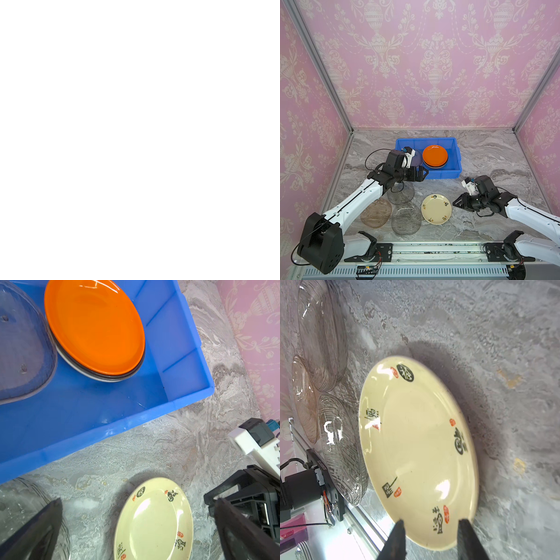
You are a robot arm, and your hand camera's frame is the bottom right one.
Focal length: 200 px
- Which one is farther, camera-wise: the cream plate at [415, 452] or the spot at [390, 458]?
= spot at [390, 458]
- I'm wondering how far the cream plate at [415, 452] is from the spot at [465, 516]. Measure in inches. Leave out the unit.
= 2.8
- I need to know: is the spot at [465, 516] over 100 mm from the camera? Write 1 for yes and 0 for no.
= 1
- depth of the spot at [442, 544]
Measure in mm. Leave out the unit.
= 159
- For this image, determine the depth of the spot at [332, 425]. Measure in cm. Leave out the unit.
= 33.1
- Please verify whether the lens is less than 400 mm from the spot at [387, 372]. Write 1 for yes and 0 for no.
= 1
